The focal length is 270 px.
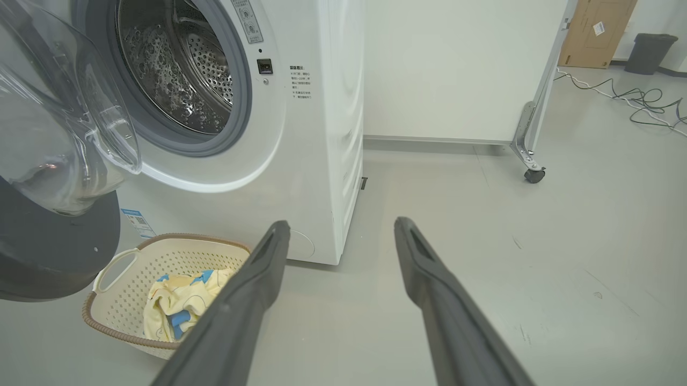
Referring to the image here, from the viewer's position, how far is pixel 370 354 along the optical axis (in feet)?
1.620

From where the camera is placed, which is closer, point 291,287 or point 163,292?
point 163,292

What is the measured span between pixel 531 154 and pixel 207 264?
109.7cm

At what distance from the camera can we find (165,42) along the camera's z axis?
0.680 meters

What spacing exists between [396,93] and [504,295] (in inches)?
28.49

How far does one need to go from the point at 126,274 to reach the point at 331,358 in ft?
1.436

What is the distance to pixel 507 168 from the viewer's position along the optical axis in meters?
0.989

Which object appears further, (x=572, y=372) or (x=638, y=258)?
(x=638, y=258)

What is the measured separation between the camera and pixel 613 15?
6.711 feet

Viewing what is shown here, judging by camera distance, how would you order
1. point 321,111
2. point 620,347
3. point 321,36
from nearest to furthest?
point 321,36
point 321,111
point 620,347

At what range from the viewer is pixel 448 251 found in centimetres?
68.4

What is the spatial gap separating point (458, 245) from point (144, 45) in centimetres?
91.7

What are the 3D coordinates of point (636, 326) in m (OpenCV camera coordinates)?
(0.585, 0.266, 0.500)

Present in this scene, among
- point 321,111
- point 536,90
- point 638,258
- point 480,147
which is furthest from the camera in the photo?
point 480,147

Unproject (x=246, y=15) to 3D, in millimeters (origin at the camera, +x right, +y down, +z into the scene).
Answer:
(-130, -241, 357)

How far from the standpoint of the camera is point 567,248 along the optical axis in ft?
2.208

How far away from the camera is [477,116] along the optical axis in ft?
3.206

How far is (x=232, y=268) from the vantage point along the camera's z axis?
592 mm

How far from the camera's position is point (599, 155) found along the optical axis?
40.65 inches

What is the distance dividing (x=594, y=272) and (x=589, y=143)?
79.6 centimetres

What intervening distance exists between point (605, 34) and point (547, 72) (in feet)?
7.210

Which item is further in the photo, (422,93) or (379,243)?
(422,93)

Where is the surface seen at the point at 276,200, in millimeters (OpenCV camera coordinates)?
(-131, 16, 535)
